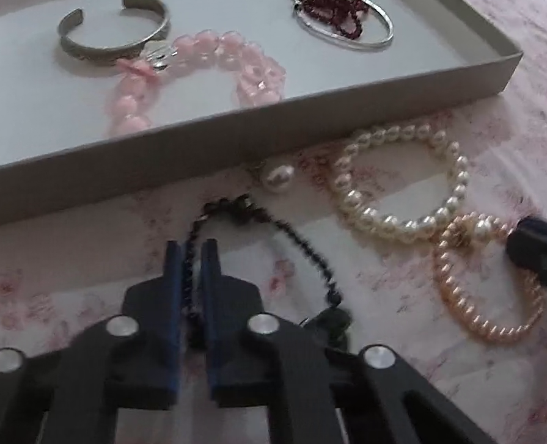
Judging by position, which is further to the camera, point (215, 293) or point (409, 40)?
point (409, 40)

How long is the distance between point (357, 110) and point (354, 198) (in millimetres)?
37

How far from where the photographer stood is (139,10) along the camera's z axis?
0.648ft

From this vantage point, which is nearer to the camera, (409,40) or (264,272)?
(264,272)

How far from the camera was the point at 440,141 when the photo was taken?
0.174m

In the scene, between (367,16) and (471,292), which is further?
(367,16)

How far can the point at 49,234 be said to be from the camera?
12.4cm

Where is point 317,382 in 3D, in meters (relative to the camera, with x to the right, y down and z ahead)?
(0.009, 0.030, 0.065)

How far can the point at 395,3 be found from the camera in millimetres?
255

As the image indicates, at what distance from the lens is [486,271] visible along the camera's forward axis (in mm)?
149

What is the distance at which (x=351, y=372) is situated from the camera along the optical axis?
73mm

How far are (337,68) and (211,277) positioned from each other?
147mm

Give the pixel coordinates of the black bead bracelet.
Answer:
(266, 246)

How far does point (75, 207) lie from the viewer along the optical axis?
13.0 centimetres

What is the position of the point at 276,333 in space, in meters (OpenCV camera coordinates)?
(0.001, 0.023, 0.077)

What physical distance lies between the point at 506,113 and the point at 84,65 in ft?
0.861

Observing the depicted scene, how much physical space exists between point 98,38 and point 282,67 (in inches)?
4.30

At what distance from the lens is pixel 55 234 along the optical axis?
0.407 feet
